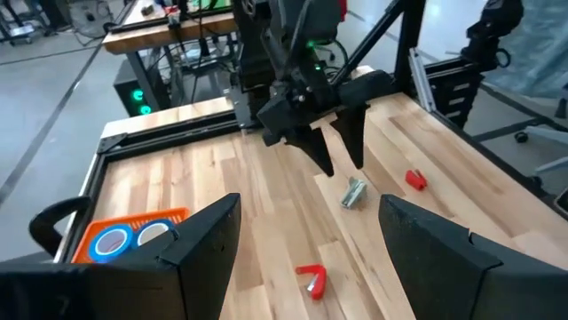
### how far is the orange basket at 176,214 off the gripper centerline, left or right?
left by 7.1in

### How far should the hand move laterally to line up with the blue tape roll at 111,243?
left by 10.3in

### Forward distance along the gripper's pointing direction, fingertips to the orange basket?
11.4in

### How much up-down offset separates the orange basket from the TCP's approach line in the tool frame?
down by 6.7in

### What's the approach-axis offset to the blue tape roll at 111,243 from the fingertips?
9.8in

